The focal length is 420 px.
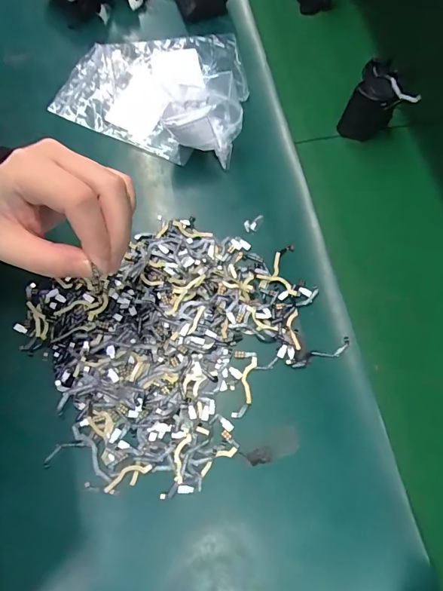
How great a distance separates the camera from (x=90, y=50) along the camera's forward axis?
457 mm

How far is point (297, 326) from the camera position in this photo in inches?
14.15

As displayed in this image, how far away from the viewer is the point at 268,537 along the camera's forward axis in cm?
31.8

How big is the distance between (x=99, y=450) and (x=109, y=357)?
70 mm

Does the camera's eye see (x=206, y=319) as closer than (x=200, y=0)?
Yes

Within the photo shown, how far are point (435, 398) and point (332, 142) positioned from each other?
0.887ft

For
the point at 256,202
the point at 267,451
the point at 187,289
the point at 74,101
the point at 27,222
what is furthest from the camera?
the point at 74,101

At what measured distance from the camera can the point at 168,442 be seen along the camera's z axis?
12.79 inches

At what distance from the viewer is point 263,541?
317 millimetres

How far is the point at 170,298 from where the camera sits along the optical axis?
1.177 ft

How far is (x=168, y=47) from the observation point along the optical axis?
18.53 inches

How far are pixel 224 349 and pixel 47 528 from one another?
0.185 metres

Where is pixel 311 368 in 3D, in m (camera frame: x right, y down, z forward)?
(0.075, 0.061, 0.351)

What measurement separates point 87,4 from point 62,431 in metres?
0.456

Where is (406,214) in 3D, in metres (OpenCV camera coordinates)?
(0.198, -0.087, 0.452)

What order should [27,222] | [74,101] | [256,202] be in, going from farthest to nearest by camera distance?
[74,101], [256,202], [27,222]

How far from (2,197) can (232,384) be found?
0.690 feet

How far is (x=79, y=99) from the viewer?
17.22 inches

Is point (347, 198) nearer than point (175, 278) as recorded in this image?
No

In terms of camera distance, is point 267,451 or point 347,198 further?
point 347,198

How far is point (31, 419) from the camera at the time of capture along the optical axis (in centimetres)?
33.1

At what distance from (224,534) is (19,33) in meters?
0.551

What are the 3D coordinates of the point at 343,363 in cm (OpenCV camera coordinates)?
(10.2, 5.7, 35.1)
